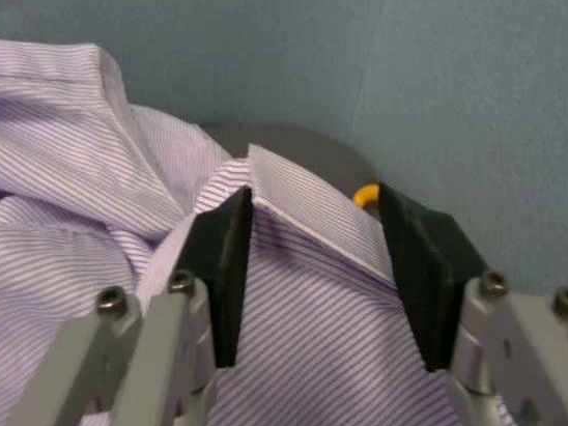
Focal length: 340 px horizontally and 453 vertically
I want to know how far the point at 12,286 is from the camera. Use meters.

About 0.136 m.

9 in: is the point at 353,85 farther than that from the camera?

Yes.

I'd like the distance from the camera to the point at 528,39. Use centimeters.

About 22.2 cm.

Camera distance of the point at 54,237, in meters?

About 0.153 m.

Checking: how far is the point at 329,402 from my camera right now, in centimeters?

About 13.0 cm.

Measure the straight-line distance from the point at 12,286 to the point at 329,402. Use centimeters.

About 13.2 cm.

